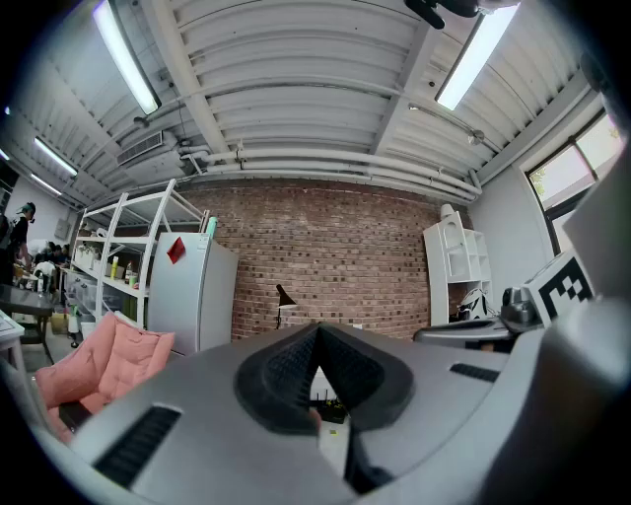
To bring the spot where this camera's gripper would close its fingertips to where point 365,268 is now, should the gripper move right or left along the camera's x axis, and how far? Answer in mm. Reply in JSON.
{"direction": "right", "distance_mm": 487}

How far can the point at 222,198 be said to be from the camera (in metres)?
1.572

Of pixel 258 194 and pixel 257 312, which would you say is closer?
pixel 257 312

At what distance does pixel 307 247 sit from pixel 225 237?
0.898 meters

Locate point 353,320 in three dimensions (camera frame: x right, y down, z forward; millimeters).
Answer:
(351, 666, 1348)

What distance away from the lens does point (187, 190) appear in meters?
1.572

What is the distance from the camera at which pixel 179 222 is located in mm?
1372

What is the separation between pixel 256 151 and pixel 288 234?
35.83 inches

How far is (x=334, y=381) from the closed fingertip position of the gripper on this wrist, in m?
0.045

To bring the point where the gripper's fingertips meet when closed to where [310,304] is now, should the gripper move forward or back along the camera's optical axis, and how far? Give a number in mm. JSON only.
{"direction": "forward", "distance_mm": 1249}

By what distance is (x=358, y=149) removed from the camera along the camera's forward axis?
5.270 ft

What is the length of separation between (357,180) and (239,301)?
6.330 feet

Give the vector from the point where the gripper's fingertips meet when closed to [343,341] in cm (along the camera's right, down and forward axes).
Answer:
(0.7, -0.1, -3.2)

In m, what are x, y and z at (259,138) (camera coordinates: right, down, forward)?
(-0.677, -1.336, 1.447)

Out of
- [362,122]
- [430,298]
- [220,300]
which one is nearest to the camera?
[220,300]

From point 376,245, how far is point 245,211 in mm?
1492

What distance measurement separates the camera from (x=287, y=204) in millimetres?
1605

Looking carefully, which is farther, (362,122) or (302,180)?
(302,180)

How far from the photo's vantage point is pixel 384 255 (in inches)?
60.54

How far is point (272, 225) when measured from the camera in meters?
1.530

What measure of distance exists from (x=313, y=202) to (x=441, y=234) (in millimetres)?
1449

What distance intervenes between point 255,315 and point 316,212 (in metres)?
1.226

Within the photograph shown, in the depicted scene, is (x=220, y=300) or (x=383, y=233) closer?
(x=220, y=300)

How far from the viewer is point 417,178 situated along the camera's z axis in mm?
1536

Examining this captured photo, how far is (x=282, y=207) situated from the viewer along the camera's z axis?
5.226 ft

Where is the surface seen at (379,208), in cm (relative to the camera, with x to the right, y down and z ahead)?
(74.9, -52.1, 169.1)

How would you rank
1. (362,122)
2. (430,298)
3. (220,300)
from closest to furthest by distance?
(220,300) → (362,122) → (430,298)
